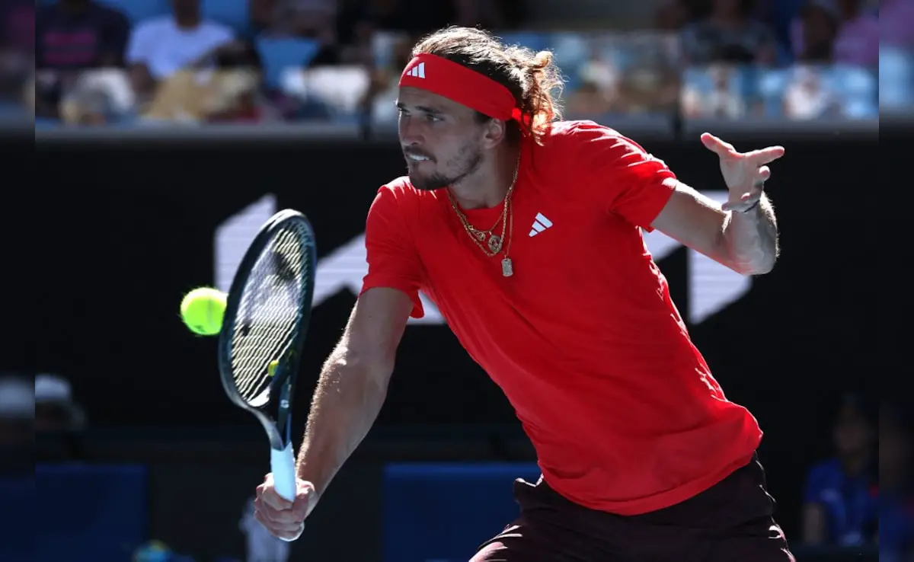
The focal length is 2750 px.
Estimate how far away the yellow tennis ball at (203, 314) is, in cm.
659.8
